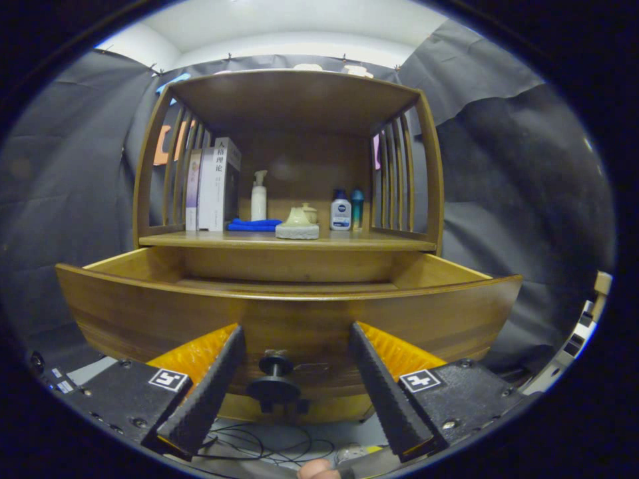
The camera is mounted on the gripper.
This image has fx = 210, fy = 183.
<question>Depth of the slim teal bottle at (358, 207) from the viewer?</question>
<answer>Its depth is about 667 mm.</answer>
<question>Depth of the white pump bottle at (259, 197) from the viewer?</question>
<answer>Its depth is about 590 mm.</answer>
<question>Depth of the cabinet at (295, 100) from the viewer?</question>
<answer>Its depth is about 419 mm.</answer>
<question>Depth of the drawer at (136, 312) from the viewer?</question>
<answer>Its depth is about 124 mm.</answer>
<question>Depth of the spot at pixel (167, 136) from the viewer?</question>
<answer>Its depth is about 788 mm.</answer>
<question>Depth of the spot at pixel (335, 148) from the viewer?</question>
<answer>Its depth is about 650 mm.</answer>
